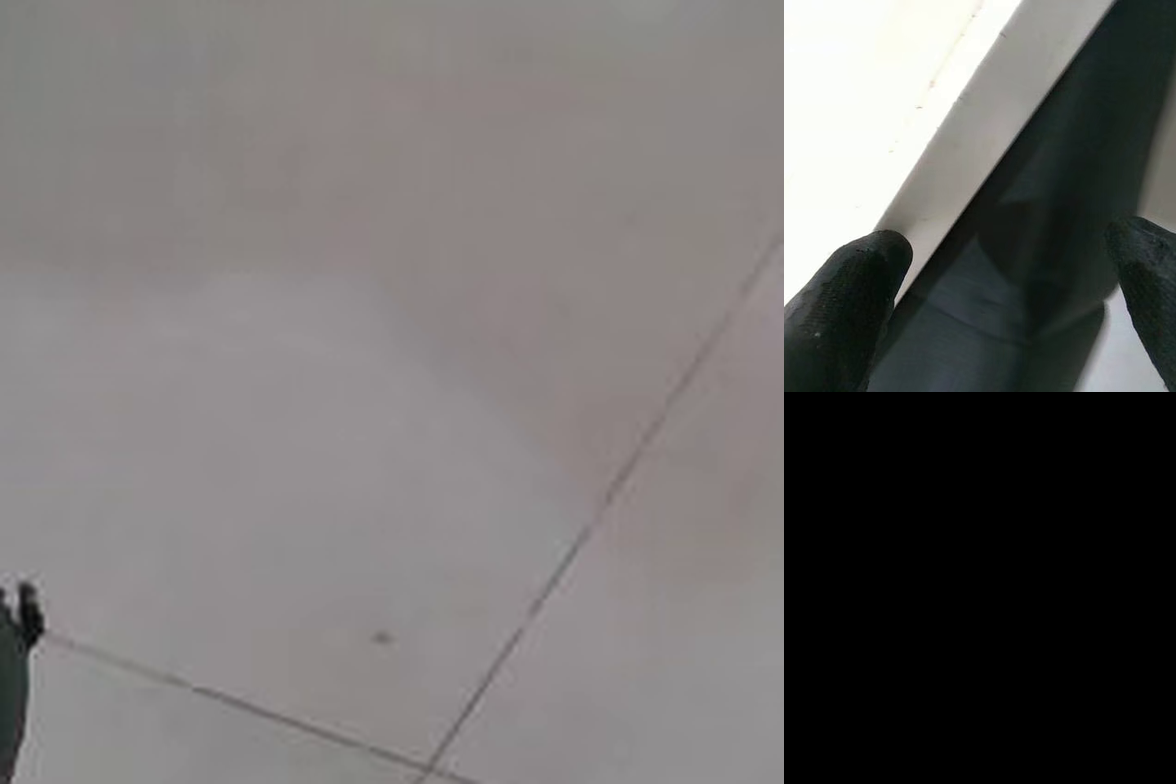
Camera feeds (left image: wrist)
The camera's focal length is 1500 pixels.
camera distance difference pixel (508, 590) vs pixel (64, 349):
9.9 centimetres
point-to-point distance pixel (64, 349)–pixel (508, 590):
24.7 centimetres
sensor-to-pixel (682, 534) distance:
74.5 centimetres
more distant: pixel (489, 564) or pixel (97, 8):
Pixel (489, 564)
